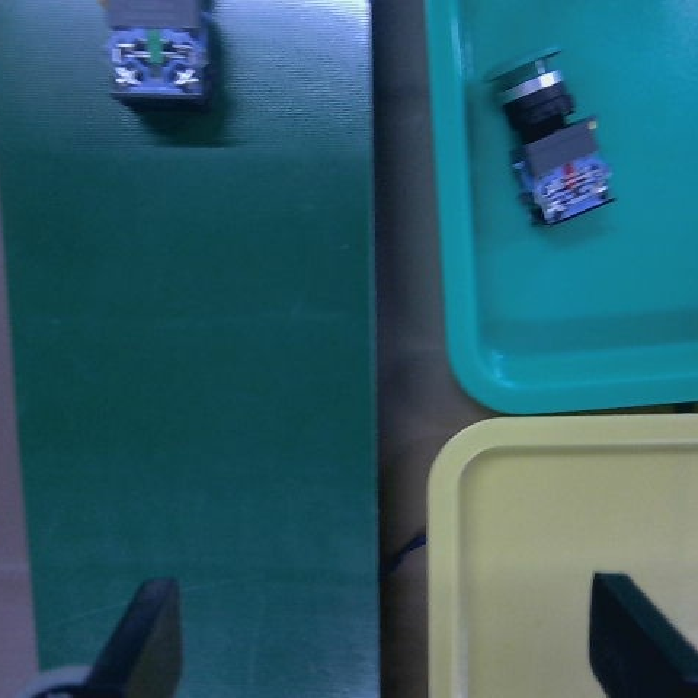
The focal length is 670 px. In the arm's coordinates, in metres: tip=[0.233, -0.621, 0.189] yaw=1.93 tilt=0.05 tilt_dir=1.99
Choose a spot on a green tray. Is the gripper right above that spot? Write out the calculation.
Green tray: pixel (653, 298)
Going straight down, the gripper lands at: (347, 462)
Offset right in the image ≈ 0.163 m
Offset up in the image ≈ 0.065 m
Image right, in the arm's axes = (cos(yaw), sin(yaw)) = (cos(1.93), sin(1.93)) = (-0.352, 0.936)
Image up, in the arm's axes = (-sin(yaw), cos(yaw)) = (-0.936, -0.352)
Move = offset right × image right + offset up × image up = 0.163 × (-0.352, 0.936) + 0.065 × (-0.936, -0.352) = (-0.118, 0.130) m
New position = tip + move = (0.233, -0.621) + (-0.118, 0.130) = (0.115, -0.491) m
Distance to move = √((-0.118)² + 0.130²) = 0.176 m
Lined up (within 0.02 m)? 0.176 ≥ 0.02, so no
